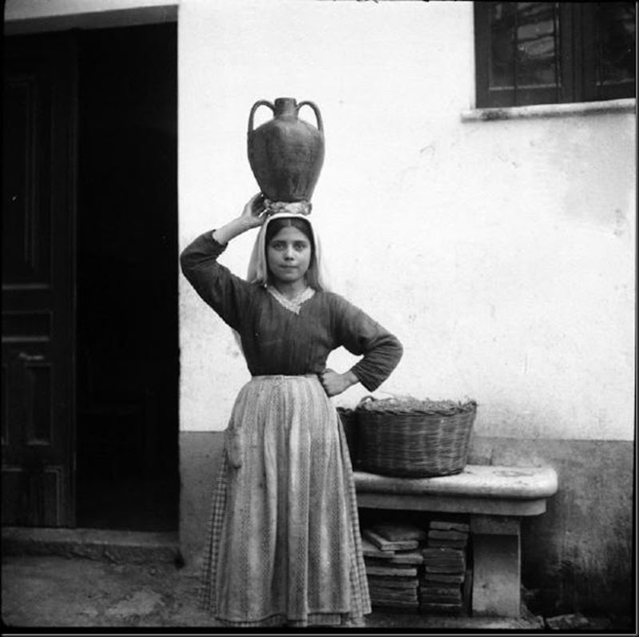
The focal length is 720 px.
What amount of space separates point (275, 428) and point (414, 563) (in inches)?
35.9

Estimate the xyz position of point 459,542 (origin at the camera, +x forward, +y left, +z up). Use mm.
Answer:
(3098, -603, -963)

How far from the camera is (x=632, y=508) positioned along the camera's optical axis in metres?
3.24

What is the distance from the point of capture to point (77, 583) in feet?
11.3

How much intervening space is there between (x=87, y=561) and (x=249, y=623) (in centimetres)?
132

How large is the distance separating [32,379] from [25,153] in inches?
45.7

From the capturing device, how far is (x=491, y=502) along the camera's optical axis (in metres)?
3.05

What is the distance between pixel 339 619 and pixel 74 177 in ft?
8.27

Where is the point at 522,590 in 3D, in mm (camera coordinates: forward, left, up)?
(3256, -920, -1228)

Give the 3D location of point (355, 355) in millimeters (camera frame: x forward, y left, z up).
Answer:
(2965, -150, -151)

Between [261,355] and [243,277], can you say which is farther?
[243,277]

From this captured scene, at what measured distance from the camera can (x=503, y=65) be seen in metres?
3.29

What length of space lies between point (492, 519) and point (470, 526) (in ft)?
0.33

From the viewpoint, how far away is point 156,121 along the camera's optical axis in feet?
17.9

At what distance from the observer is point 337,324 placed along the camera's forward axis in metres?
2.86

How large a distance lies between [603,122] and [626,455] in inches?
58.5

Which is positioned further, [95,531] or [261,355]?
[95,531]

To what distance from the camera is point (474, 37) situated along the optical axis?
328cm

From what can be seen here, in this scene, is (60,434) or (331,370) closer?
(331,370)

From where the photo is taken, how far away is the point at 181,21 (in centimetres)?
337

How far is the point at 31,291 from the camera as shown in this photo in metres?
3.74
